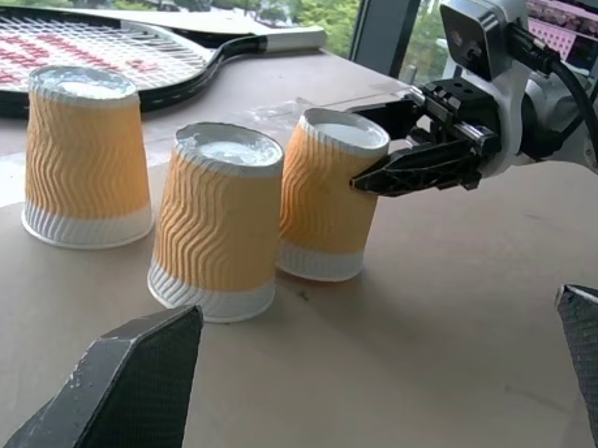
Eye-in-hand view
[request] What's the span of the cup at column 86, row 199 along its longest direction? Roughly is fine.
[reply] 10 cm
